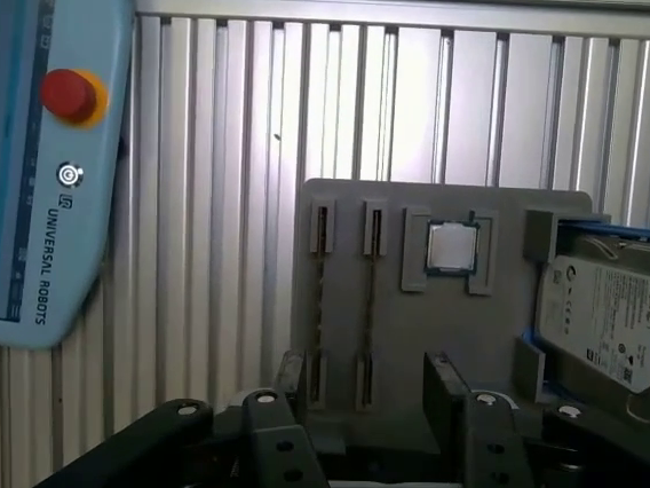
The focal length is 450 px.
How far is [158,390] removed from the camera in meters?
0.345

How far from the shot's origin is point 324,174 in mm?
325

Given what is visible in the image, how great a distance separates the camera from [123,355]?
343 millimetres

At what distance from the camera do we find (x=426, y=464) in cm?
30.5

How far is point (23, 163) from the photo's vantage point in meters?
0.298

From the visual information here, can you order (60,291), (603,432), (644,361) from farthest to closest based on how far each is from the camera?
(60,291), (644,361), (603,432)

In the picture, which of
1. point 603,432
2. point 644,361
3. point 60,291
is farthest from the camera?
point 60,291

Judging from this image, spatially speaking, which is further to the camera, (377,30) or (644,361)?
(377,30)

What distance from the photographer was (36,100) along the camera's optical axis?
292 mm

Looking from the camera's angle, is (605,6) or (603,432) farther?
(605,6)

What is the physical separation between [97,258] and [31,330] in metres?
0.067

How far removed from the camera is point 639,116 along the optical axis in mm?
316

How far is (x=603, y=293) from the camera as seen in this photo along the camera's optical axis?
245mm

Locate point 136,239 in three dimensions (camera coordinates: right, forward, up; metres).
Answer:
(-0.139, 0.334, 0.003)

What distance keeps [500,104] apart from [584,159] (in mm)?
73

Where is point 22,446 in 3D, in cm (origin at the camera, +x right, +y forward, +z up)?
(-23.5, 35.3, -15.7)

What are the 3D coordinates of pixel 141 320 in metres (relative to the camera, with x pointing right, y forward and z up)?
(-0.137, 0.340, -0.057)

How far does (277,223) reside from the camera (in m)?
0.330

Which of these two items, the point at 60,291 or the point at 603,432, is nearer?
the point at 603,432

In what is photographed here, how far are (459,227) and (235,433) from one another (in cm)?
23.8

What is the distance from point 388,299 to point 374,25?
19.3 cm

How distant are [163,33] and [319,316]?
23.0cm
